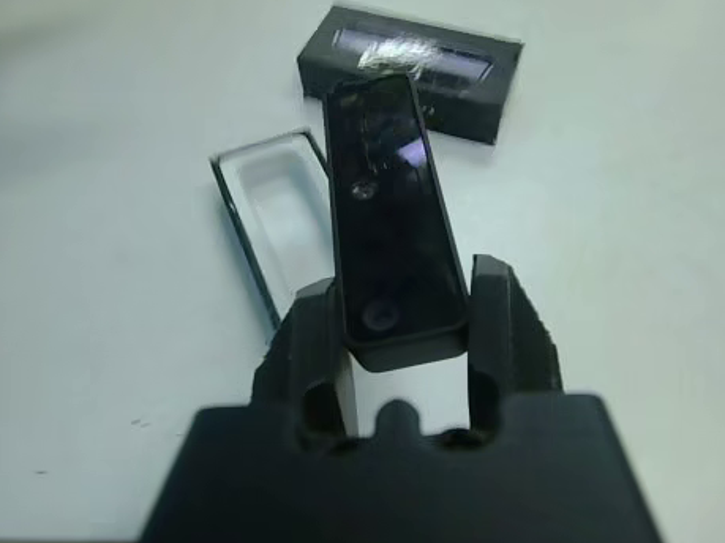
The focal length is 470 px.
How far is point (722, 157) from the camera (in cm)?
25.3
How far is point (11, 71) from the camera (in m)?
0.27
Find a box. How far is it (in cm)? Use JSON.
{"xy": [462, 71], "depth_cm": 24.1}
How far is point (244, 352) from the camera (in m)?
0.19
